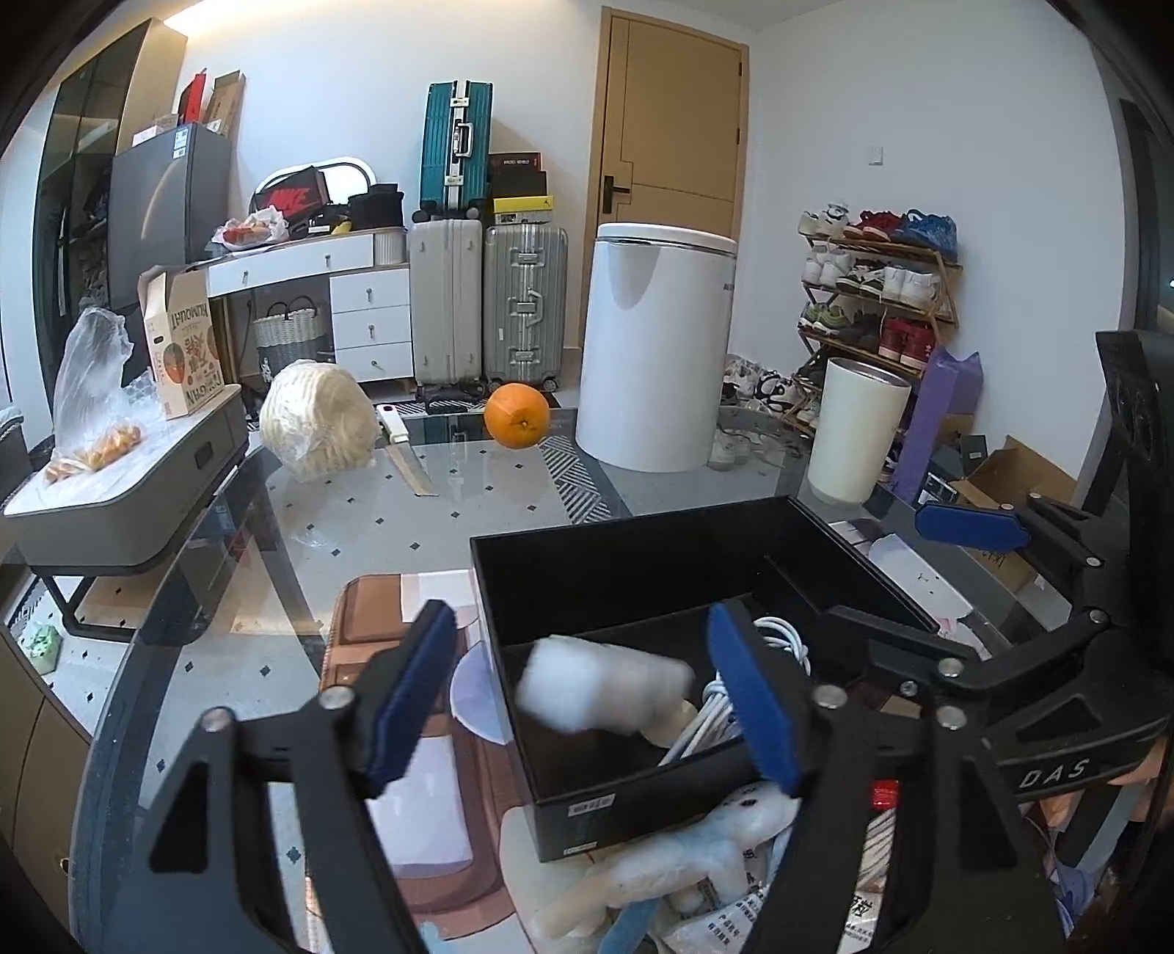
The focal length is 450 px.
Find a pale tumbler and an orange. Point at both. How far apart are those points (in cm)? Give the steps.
Pale tumbler: at (854, 429), depth ≈ 34.1 cm
Orange: at (516, 415), depth ≈ 40.4 cm
Difference across the image ≈ 29.8 cm
Depth difference = 40.4 - 34.1 = 6.3 cm
Straight-line distance = √(difference across the image² + depth difference²) = √(29.8² + 6.3²) = 30.5 cm
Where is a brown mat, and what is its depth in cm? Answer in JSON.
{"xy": [382, 624], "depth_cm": 22.7}
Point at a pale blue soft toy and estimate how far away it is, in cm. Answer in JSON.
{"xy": [660, 866], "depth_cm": 9.4}
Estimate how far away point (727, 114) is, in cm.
182.1
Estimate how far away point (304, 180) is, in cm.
139.0
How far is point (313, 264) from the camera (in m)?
1.396
